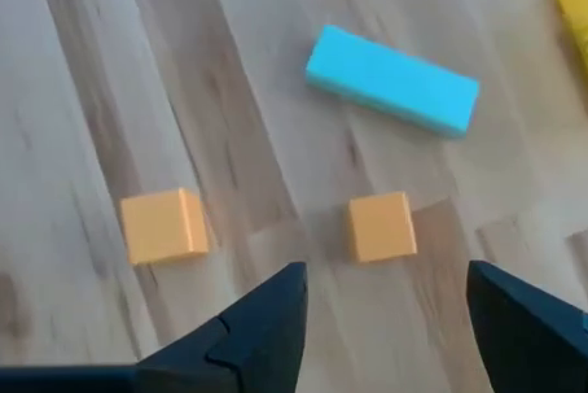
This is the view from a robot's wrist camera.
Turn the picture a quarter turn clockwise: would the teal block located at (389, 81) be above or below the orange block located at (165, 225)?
below
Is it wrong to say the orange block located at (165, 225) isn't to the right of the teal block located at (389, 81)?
no
